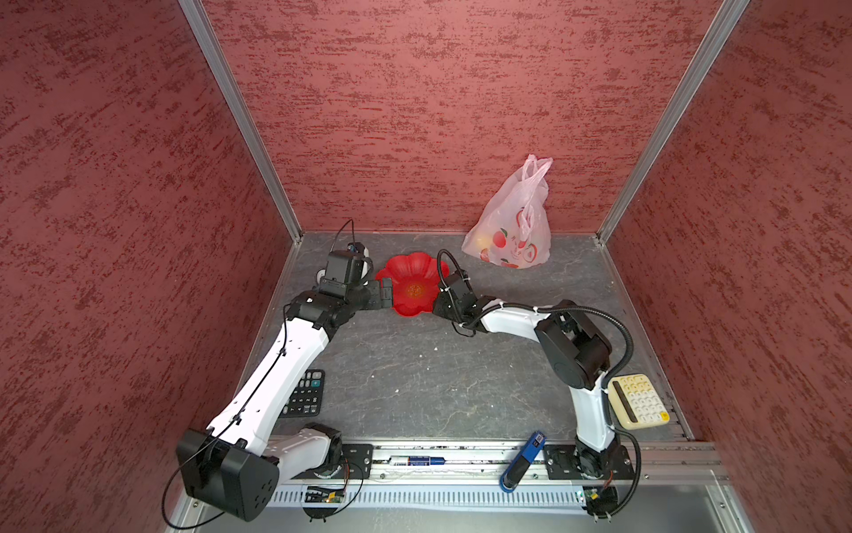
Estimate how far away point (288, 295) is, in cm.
105.8
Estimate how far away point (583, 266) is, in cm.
114.3
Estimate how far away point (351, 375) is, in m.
0.89
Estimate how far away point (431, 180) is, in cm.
107.9
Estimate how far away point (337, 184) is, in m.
1.10
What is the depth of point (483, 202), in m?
1.16
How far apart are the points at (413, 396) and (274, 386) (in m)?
0.48
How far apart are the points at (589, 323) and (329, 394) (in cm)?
67.2
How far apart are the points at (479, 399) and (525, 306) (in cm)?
36.4
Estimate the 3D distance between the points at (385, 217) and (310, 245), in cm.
30.1
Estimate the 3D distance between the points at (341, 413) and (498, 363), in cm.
44.3
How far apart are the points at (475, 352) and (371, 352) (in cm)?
30.2
